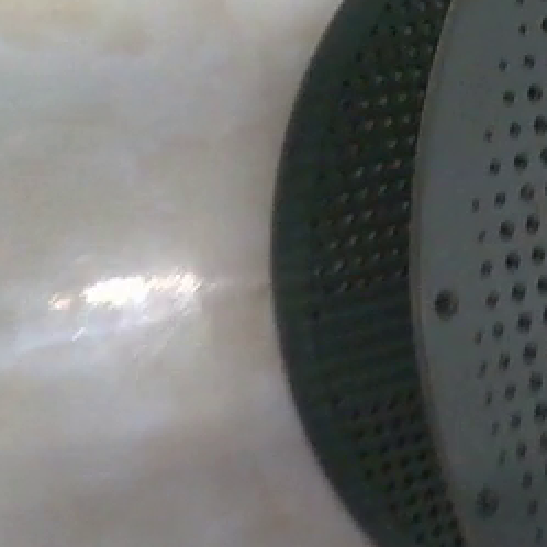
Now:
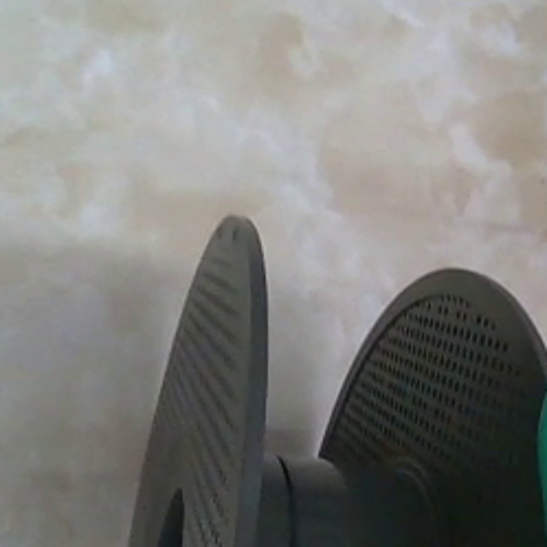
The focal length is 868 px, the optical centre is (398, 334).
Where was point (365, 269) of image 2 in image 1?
out of view
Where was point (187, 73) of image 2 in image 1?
out of view
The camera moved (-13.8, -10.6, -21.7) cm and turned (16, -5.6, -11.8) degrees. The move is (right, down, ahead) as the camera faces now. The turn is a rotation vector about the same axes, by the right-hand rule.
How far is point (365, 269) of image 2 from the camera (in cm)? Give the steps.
Same point in image 1: out of view, so can't triangulate
Depth by eye ≈ 36.2 cm
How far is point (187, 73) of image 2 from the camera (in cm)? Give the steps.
Same point in image 1: out of view, so can't triangulate
Depth by eye ≈ 34.4 cm
